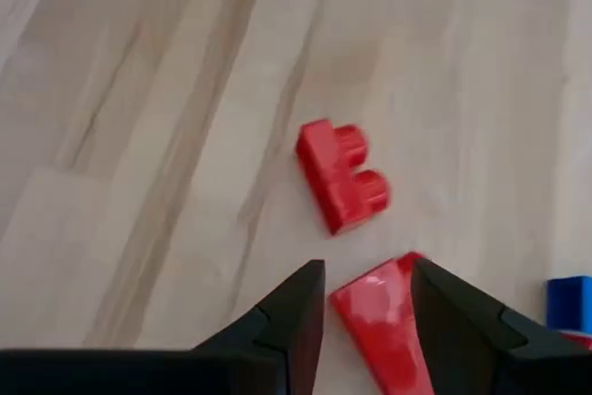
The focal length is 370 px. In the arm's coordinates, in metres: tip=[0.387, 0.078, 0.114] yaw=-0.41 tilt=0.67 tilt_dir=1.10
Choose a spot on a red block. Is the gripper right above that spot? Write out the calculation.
Red block: pixel (382, 328)
Going straight down, the gripper lands at: (347, 295)
Error right in the picture ≈ 0.019 m
Error up in the picture ≈ -0.017 m
Picture right, in the arm's axes = (cos(yaw), sin(yaw)) = (cos(-0.41), sin(-0.41)) = (0.917, -0.399)
Picture up, in the arm's axes = (-sin(yaw), cos(yaw)) = (0.399, 0.917)
Move = error right · picture right + error up · picture up = 0.019 · (0.917, -0.399) + (-0.017) · (0.399, 0.917) = (0.011, -0.023) m
Target = tip + move = (0.387, 0.078) + (0.011, -0.023) = (0.398, 0.055) m
Distance to move = √(0.011² + (-0.023)²) = 0.025 m
Lined up (within 0.02 m)? 0.025 ≥ 0.02, so no
